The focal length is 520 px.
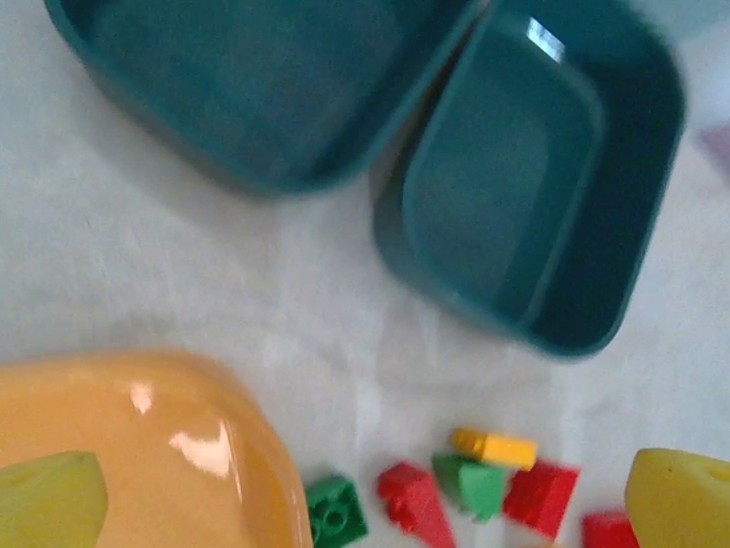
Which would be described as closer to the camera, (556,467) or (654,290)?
(556,467)

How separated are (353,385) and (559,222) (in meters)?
0.198

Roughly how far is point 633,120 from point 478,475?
279 millimetres

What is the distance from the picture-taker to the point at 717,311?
452 mm

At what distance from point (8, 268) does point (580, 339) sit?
0.311 metres

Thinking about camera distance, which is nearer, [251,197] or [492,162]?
[251,197]

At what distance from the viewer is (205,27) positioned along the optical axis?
0.295m

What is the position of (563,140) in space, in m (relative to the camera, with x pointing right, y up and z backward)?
(0.150, 0.101, -0.397)

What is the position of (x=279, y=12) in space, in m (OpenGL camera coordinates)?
(-0.051, 0.157, -0.314)

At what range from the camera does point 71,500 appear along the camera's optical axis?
8.2 cm

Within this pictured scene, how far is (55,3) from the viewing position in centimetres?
20.7

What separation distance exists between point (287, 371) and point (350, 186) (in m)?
0.118

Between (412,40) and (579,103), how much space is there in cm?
14.8

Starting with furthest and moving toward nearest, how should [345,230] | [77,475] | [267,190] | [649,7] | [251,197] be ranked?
[649,7] > [345,230] > [251,197] > [267,190] > [77,475]

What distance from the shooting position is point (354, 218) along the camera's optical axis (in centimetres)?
32.1

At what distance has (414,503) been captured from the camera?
11.13 inches

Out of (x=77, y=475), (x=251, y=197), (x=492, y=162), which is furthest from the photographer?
(x=492, y=162)

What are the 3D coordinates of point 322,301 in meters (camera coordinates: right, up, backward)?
(-0.025, -0.016, -0.308)

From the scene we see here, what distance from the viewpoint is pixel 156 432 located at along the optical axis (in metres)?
0.261

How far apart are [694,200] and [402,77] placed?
0.307m

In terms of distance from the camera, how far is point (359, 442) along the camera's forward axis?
0.307 m

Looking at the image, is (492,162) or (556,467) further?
(492,162)

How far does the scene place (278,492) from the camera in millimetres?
270
